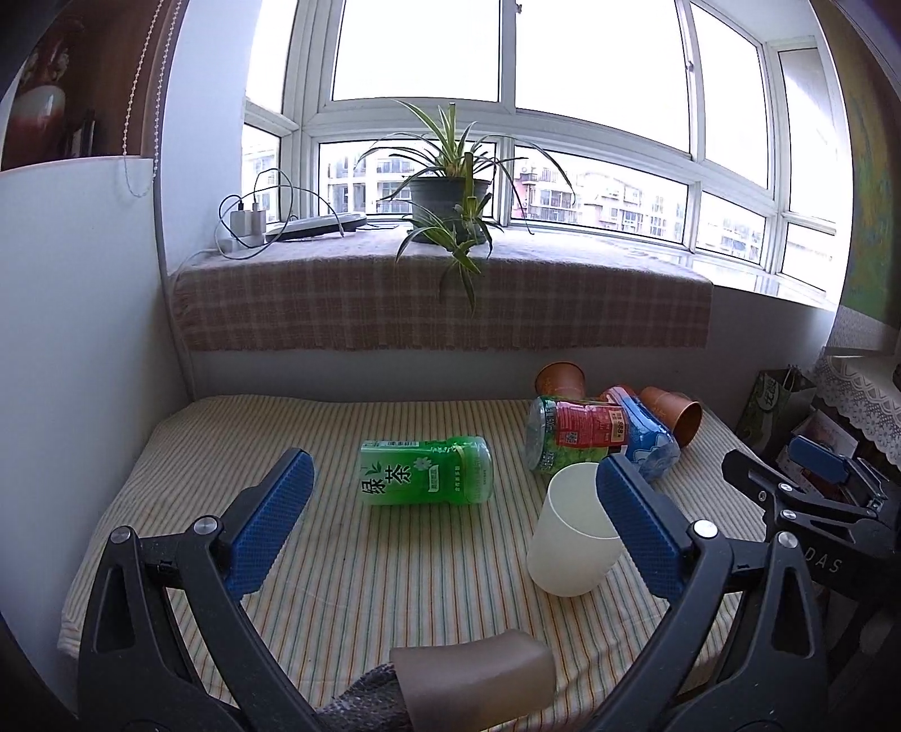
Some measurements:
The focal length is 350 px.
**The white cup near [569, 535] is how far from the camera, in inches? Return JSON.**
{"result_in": 7.4}

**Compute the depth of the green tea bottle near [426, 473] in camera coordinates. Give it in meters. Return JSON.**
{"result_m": 0.285}

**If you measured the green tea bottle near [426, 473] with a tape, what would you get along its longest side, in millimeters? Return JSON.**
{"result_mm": 115}

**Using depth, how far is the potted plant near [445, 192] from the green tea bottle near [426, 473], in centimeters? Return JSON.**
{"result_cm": 43.6}

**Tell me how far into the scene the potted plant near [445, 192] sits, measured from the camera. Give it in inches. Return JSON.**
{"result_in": 20.5}

